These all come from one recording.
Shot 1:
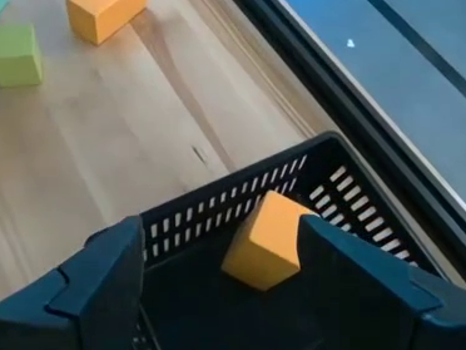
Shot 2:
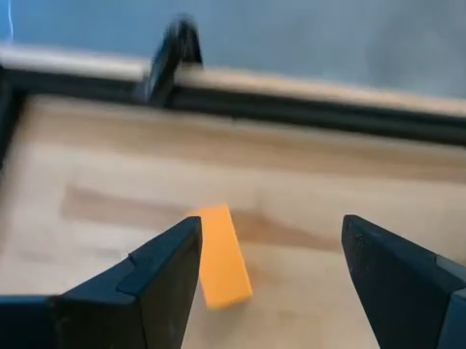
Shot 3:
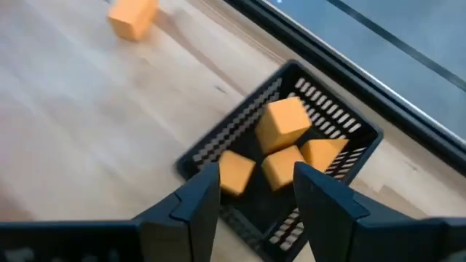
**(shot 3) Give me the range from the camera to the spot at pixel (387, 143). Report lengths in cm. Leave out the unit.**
27.7

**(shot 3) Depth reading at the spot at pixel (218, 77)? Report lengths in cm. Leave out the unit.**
28.2

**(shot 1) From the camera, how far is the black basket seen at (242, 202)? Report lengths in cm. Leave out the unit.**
24.2

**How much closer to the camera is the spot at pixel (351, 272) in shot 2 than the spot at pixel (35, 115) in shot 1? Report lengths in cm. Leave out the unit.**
16.8

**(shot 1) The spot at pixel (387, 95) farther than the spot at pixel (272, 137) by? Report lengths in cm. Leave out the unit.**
130.8

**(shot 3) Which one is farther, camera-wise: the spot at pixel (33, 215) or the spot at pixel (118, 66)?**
spot at pixel (118, 66)

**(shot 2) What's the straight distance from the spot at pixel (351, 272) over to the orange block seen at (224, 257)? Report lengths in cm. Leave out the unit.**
11.3

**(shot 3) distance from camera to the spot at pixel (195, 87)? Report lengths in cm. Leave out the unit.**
27.4

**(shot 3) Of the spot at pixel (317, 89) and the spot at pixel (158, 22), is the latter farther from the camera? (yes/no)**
yes

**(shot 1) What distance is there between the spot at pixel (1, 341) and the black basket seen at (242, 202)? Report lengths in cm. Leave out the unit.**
20.5

